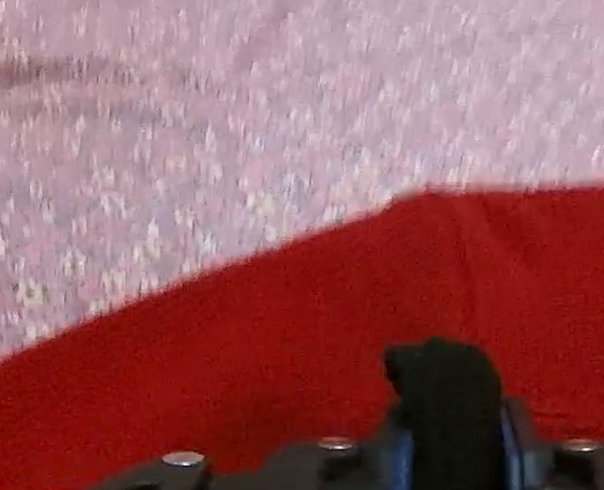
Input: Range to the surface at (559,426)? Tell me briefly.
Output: Somewhere near 7 inches.
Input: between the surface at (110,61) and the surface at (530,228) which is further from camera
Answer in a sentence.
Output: I'd go with the surface at (110,61).
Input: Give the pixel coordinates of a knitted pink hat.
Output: There isn't a knitted pink hat in this view.
